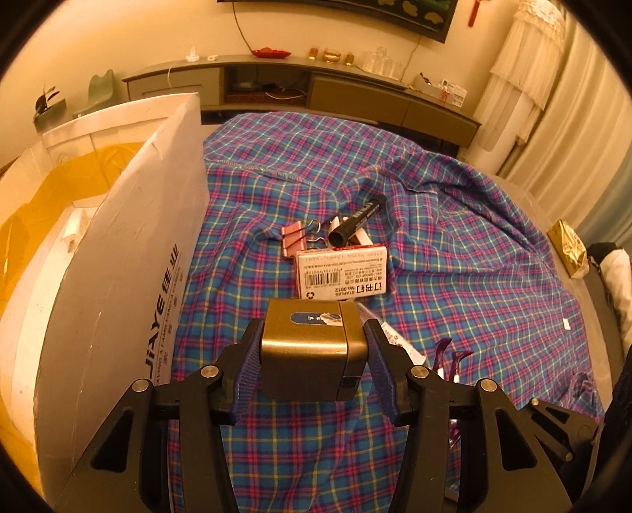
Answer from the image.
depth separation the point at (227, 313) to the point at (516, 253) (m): 0.085
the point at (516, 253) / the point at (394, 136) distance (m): 0.286
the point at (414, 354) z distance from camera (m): 0.166
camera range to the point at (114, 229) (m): 0.072
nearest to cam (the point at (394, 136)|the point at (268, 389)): point at (268, 389)
